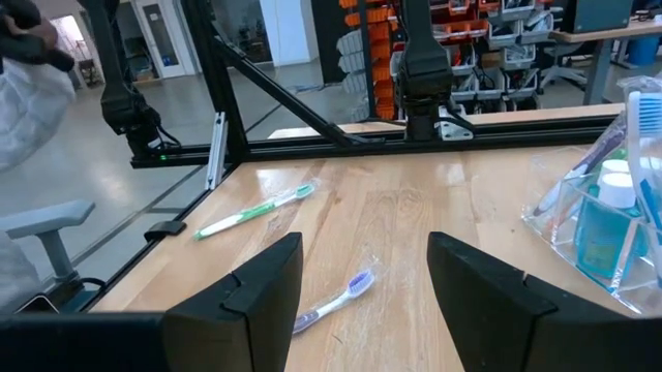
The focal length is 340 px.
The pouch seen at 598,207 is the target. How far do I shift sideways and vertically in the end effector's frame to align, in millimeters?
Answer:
213 mm to the right and 58 mm down
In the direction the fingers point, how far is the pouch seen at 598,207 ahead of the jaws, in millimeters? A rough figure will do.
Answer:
159 mm
